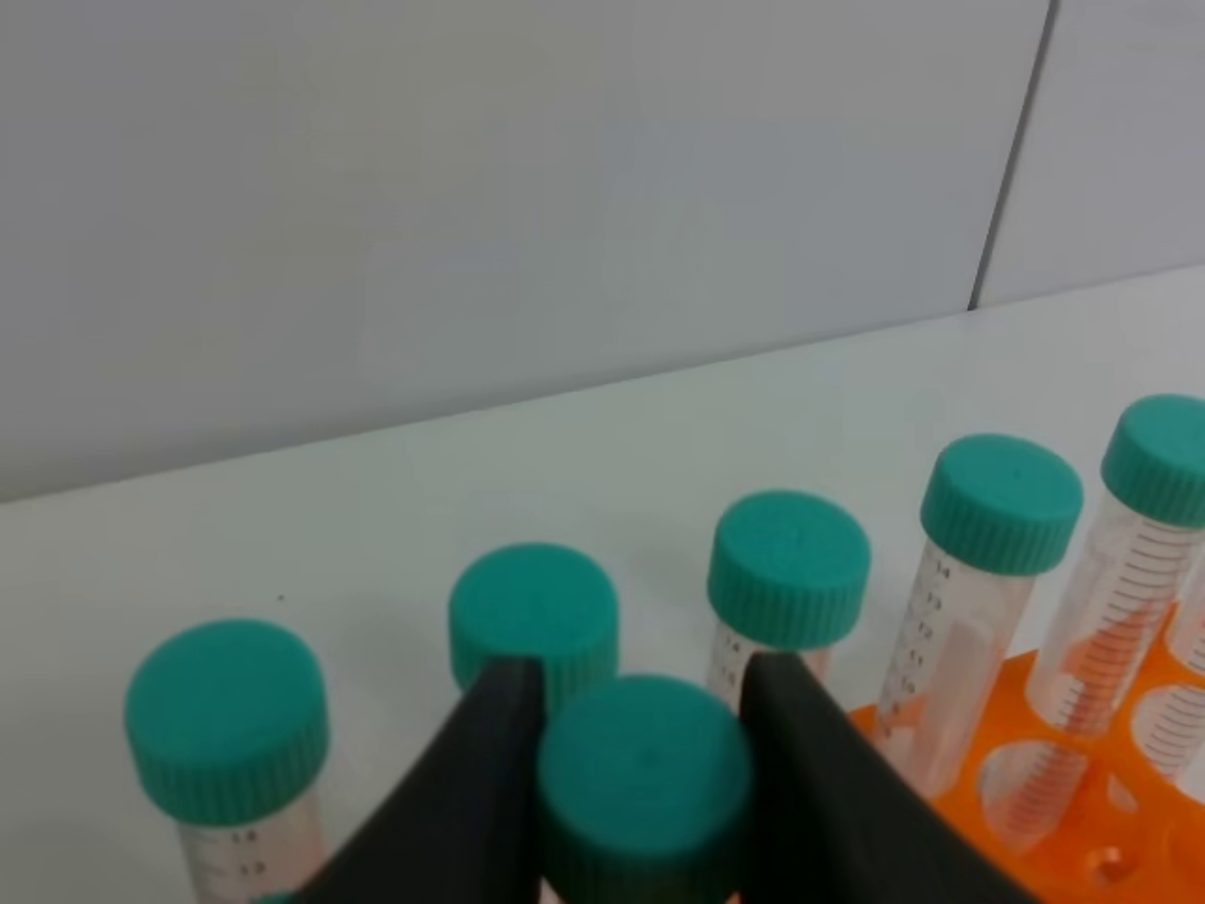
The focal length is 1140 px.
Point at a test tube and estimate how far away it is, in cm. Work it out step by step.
Location: (642, 780)
Edge pixels: (539, 789), (752, 789)
Apparent size = 752 - 539 = 213 px
Real size ~ 1.9 cm
Distance = focal length * real size / apparent size = 1140 * 1.9 / 213 = 10.2 cm
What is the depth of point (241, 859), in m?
0.133
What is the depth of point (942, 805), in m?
0.204
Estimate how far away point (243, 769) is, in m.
0.123
